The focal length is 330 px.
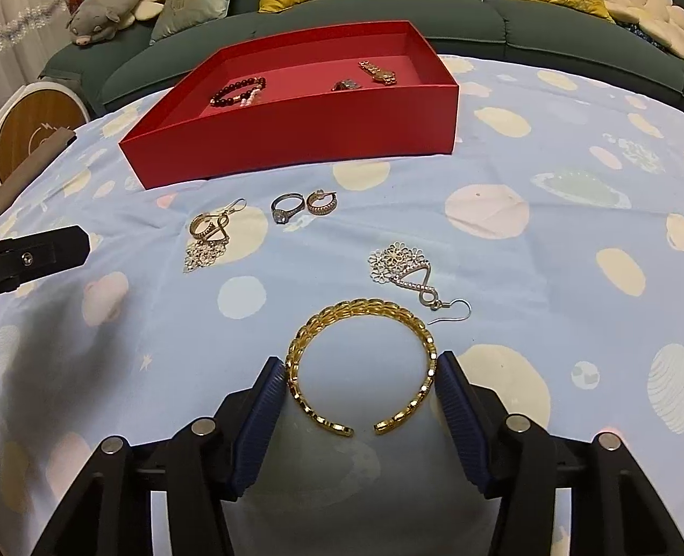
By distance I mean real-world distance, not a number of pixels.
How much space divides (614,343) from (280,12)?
1.185 meters

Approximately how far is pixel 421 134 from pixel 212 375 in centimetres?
18.1

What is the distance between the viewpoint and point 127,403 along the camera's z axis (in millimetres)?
129

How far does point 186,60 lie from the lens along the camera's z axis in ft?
2.640

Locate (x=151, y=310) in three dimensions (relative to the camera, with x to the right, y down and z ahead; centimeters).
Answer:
(-10.6, 1.8, 16.1)

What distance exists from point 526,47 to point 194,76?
2.721ft

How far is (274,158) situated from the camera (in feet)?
0.689

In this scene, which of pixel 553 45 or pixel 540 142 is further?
pixel 553 45

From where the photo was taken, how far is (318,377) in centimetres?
12.7

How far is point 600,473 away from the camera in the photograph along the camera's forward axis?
46mm

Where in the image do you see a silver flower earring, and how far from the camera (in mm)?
[404,270], 152 mm

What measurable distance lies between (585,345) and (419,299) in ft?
0.261

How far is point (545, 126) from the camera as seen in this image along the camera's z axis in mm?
214

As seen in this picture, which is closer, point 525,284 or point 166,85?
point 525,284

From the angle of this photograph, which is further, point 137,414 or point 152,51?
point 152,51

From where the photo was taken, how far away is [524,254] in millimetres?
146

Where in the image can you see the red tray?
(293, 141)

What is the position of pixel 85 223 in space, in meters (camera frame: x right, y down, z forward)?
(-0.234, -0.048, 0.231)

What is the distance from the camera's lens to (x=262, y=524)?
94mm

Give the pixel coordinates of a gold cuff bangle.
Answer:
(362, 363)
